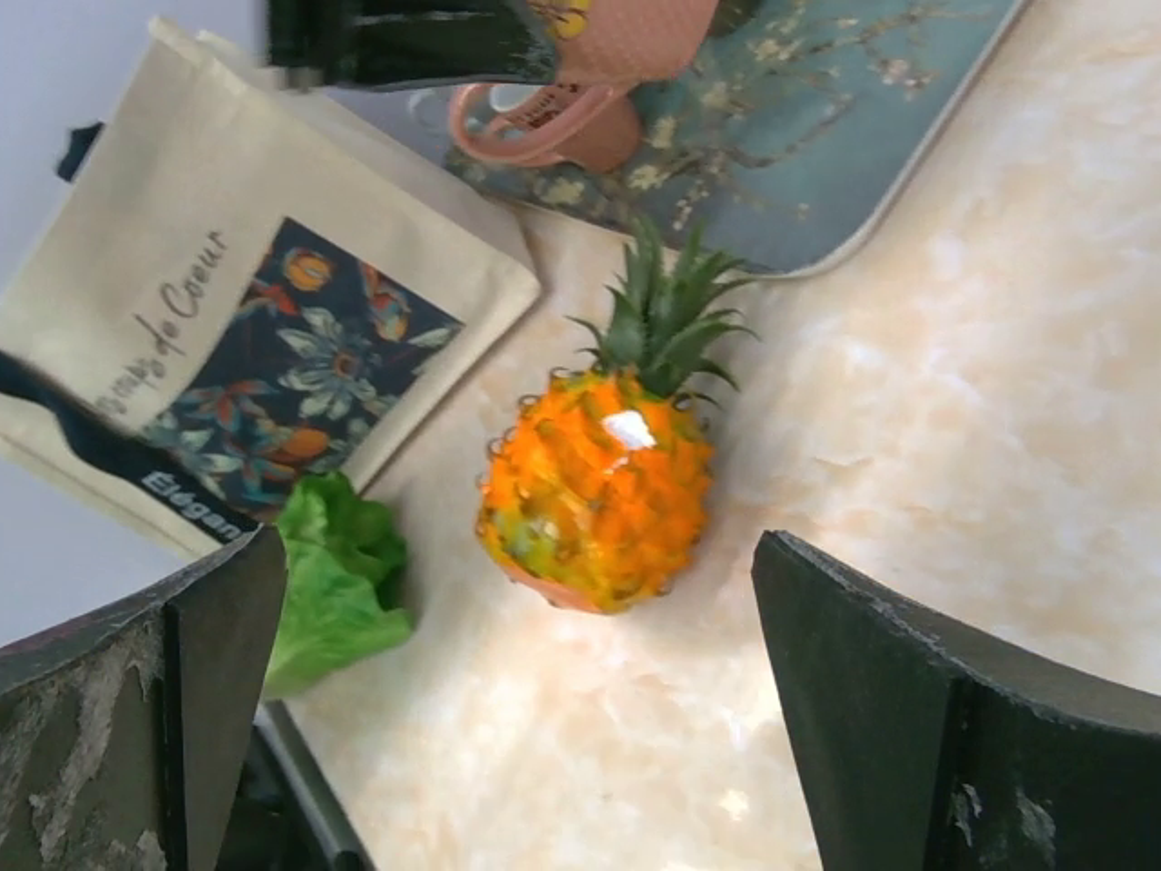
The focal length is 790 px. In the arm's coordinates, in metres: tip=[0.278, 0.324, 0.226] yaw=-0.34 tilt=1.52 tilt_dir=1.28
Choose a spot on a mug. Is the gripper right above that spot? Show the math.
Mug: pixel (608, 39)
Spot straight below the gripper: (915, 763)
Gap right in the image ≈ 0.016 m, after correcting for the viewing angle (in raw pixels, the point is left of the landing spot)
Gap up in the image ≈ 0.213 m
Image right, in the arm's axes = (cos(yaw), sin(yaw)) = (cos(-0.34), sin(-0.34)) = (0.943, -0.333)
Image up, in the arm's axes = (-sin(yaw), cos(yaw)) = (0.333, 0.943)
Move = gap right × image right + gap up × image up = 0.016 × (0.943, -0.333) + 0.213 × (0.333, 0.943) = (0.086, 0.196) m
Target = tip + move = (0.278, 0.324) + (0.086, 0.196) = (0.364, 0.520) m
Distance to move = √(0.086² + 0.196²) = 0.214 m
Lined up (within 0.02 m)? 0.214 ≥ 0.02, so no
